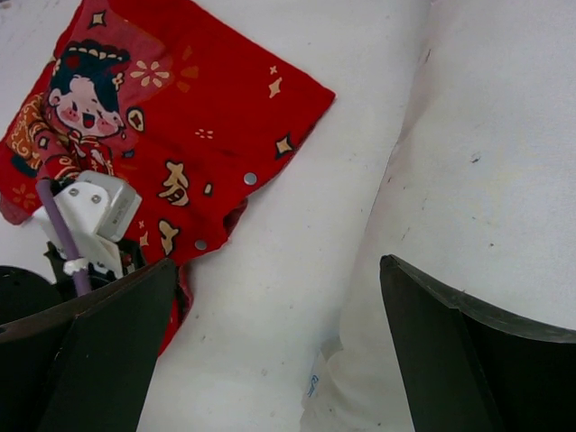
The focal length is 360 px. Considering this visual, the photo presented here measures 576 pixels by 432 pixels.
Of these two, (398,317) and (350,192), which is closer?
(398,317)

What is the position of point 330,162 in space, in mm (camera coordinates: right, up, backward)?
(45, 56, -375)

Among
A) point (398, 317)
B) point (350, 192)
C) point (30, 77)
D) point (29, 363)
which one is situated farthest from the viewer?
point (30, 77)

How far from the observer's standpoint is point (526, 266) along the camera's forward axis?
0.498 ft

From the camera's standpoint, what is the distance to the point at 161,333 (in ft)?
0.430

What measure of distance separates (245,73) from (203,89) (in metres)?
0.057

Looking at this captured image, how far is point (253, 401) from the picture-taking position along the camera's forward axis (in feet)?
1.334

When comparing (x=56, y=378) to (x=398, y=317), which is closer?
(x=56, y=378)

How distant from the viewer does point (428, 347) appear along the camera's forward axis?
0.322 ft

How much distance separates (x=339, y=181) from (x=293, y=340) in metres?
0.178

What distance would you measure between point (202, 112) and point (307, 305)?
0.849 ft

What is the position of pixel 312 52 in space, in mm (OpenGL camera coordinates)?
(27, 179, -391)

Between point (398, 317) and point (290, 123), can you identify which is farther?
point (290, 123)

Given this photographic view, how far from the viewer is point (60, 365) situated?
7.5cm

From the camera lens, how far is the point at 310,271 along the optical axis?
0.380 meters

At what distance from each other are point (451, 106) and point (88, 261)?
25.1 cm

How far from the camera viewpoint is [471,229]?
0.546 ft

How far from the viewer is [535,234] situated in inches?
5.90

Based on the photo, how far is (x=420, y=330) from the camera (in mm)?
103

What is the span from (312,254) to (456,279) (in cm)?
21.6

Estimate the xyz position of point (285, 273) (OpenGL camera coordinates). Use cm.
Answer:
(-0.2, -6.3, -39.2)

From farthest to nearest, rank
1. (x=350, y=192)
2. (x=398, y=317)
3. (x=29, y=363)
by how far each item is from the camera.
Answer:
(x=350, y=192)
(x=398, y=317)
(x=29, y=363)

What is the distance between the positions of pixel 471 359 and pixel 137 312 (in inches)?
3.70
